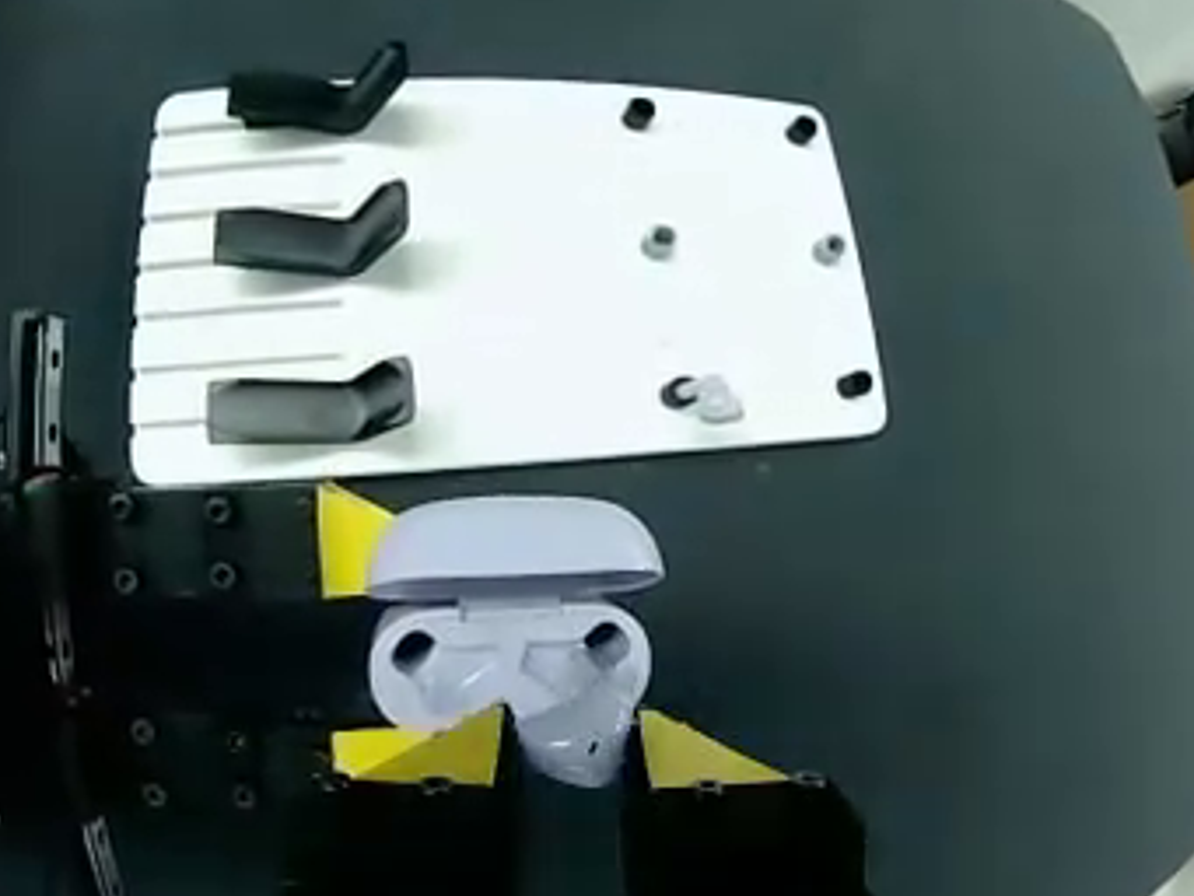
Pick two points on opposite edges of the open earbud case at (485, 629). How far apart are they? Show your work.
Physical span ≈ 4.6 cm
Edges: (381, 615), (649, 651)
Apparent span = sqrt((649 - 381)^2 + (651 - 615)^2) = 270 px
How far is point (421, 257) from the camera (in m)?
0.26
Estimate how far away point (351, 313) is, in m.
0.25
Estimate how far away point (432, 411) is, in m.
0.26
